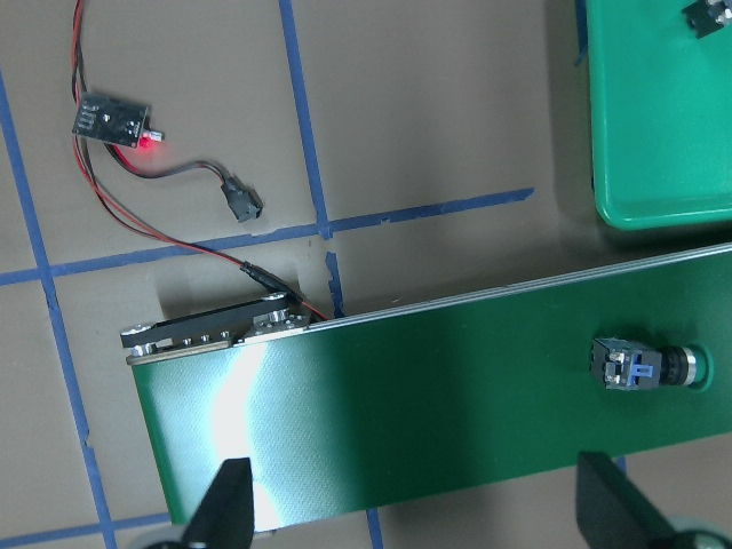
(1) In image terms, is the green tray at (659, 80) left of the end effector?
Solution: no
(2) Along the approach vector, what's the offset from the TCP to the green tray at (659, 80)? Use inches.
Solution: 12.6 in
